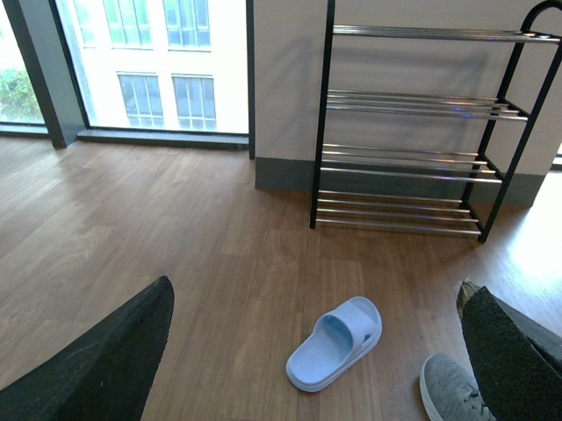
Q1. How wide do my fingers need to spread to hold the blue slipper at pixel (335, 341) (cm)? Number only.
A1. 9.7

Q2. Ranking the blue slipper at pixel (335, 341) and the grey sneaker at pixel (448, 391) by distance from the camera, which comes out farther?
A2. blue slipper

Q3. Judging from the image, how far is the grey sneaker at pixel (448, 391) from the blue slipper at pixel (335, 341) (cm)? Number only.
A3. 19.6

